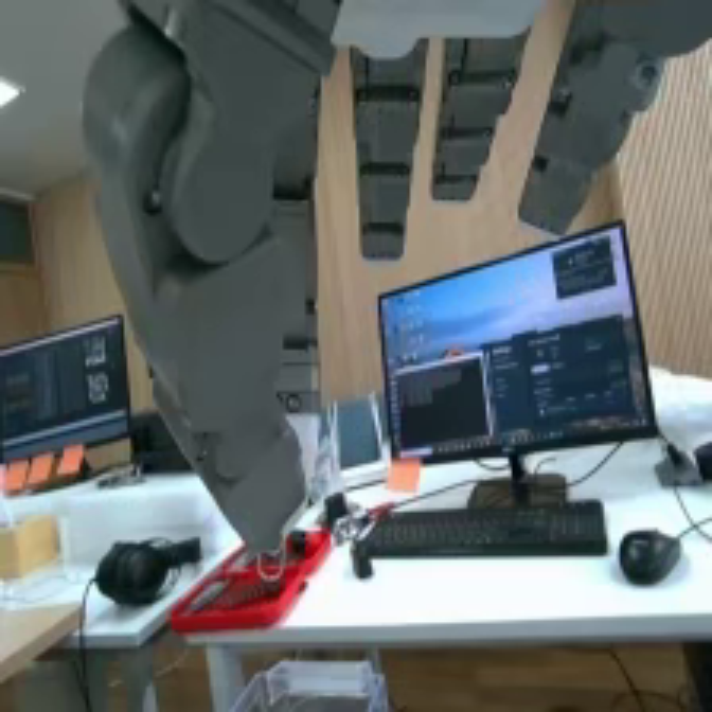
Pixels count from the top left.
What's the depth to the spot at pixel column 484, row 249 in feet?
8
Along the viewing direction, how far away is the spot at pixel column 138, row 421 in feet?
4
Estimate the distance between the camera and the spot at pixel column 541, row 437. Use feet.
3
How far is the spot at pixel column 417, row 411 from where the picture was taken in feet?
3
